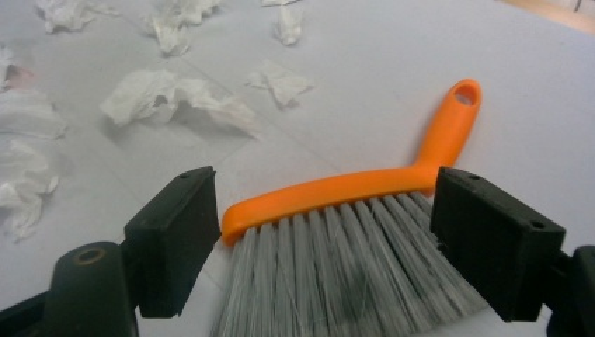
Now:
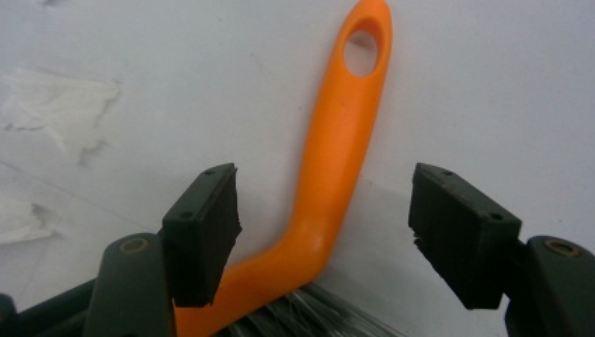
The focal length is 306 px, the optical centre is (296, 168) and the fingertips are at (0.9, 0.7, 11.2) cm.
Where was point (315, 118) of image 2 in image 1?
[434, 119]
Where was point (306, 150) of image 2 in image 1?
[428, 132]
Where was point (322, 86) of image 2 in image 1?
[439, 106]
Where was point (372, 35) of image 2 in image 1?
[470, 94]
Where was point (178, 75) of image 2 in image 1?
[349, 89]
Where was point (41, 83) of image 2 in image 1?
[278, 69]
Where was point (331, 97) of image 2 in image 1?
[447, 109]
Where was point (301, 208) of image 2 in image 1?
[424, 155]
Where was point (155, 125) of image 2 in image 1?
[331, 105]
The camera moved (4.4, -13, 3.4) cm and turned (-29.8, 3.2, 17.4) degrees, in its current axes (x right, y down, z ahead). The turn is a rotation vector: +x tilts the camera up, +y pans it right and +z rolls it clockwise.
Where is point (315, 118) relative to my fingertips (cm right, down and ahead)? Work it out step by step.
Match in image 1: (434, 119)
Lens distortion: small
With the camera's turn undone = (434, 119) rotated by (29.8, -3.2, -17.4) degrees = (397, -127)
Disparity in y = -127 − 118 = -245 px
Pixels from centre = -127 − 168 = -295 px
Depth = (focal length × move down − pixels from centre × move ahead) / disparity = (306 × (-13) − (-295) × 3.4) / (-245) = (-3978 − (-1003)) / (-245) = -2975 / (-245) = 12.1 cm
Right of the camera = (x − centre x) × depth / focal length = (315 − 296) × 12.1 / 306 = 0.8 cm
Down from the camera = (y − centre y) × depth / focal length = (118 − 168) × 12.1 / 306 = -2.0 cm
From the fingertips = (right, down, depth) − fingertips = (0.8, -2.0, 12.1) − (0.9, 0.7, 11.2) = (-0.1, -2.7, 0.9) cm
Between the fingers? no
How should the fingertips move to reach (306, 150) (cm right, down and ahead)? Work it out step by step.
Match in image 1: (428, 132)
Lens distortion: small
With the camera's turn undone = (428, 132) rotated by (29.8, -3.2, -17.4) degrees = (392, -103)
Disparity in y = -103 − 150 = -253 px
Pixels from centre = -103 − 168 = -271 px
Depth = (focal length × move down − pixels from centre × move ahead) / disparity = (306 × (-13) − (-271) × 3.4) / (-253) = (-3978 − (-921.4)) / (-253) = -3056.6 / (-253) = 12.1 cm
Right of the camera = (x − centre x) × depth / focal length = (306 − 296) × 12.1 / 306 = 0.4 cm
Down from the camera = (y − centre y) × depth / focal length = (150 − 168) × 12.1 / 306 = -0.7 cm
From the fingertips = (right, down, depth) − fingertips = (0.4, -0.7, 12.1) − (0.9, 0.7, 11.2) = (-0.5, -1.4, 0.9) cm
Between the fingers? maybe
